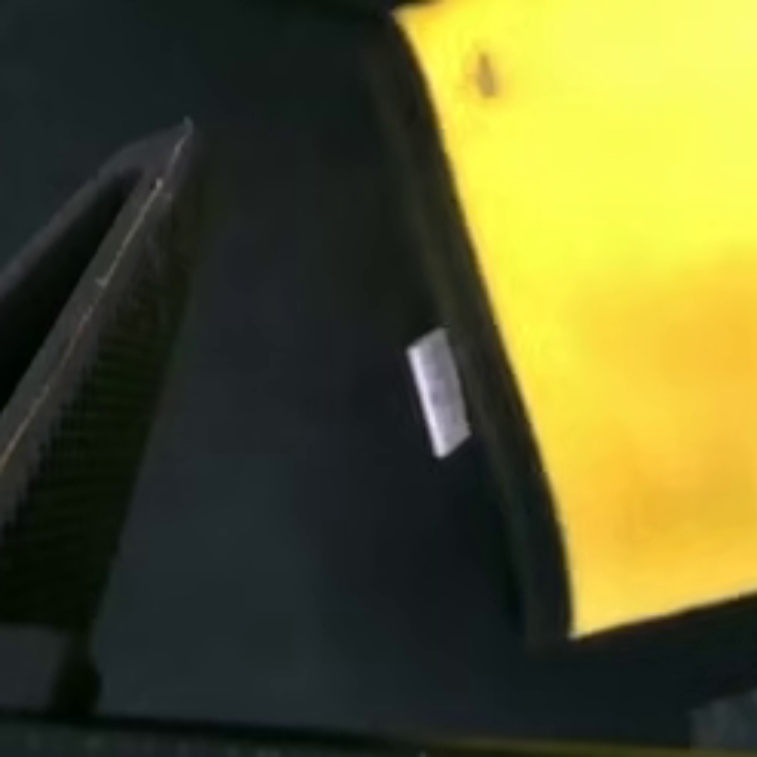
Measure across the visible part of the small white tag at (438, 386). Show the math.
Real size ≈ 2.5 cm
Endpoints: (425, 334), (455, 450)
Size in the image = √((455 - 425)² + (450 - 334)²) = 120 px
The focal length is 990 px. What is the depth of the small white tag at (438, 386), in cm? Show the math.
Depth = focal length · real size / size in the image = 990 · 2.5 / 120 = 20.6 cm
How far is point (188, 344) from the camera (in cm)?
20.7
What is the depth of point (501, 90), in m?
0.19
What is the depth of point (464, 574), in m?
0.21
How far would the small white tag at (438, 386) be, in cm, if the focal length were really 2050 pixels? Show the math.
Depth = focal length · real size / size in the image = 2050 · 2.5 / 120 = 42.7 cm
